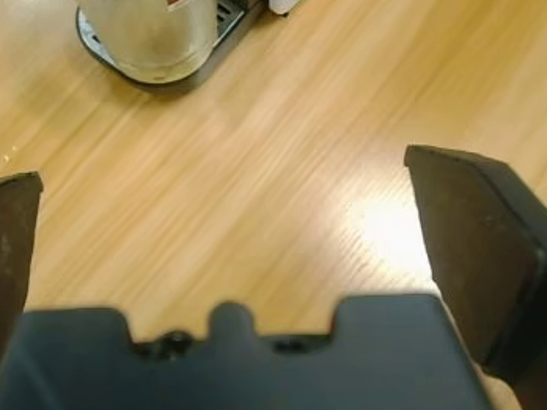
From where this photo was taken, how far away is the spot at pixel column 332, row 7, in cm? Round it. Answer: 31 cm
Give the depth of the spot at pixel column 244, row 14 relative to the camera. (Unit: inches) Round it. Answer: 11 in
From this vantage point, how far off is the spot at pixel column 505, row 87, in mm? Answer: 302 mm
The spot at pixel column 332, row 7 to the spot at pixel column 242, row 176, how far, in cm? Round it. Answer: 13 cm
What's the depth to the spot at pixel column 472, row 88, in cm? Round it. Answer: 30 cm
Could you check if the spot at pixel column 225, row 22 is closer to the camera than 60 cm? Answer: yes
